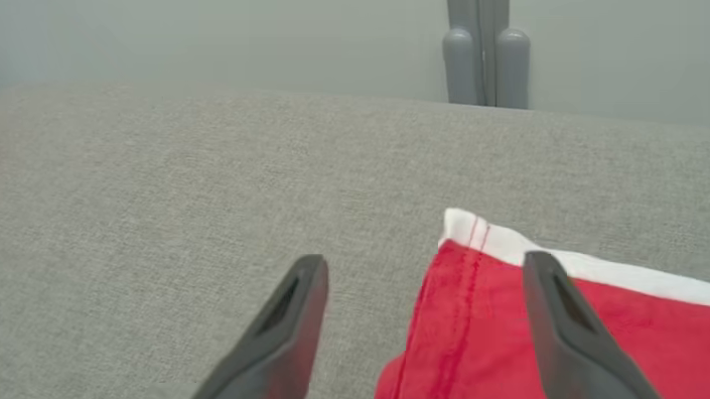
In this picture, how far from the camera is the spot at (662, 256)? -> 0.217 metres.
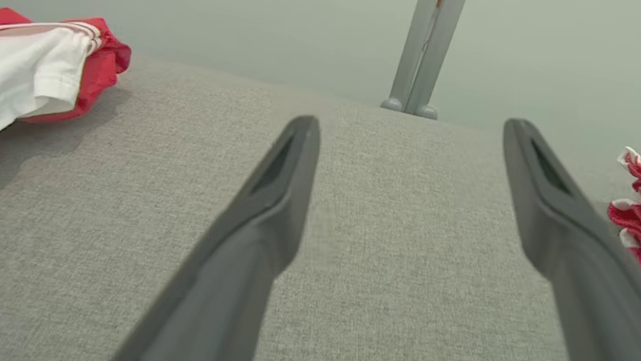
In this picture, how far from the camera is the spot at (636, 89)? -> 0.763 metres.
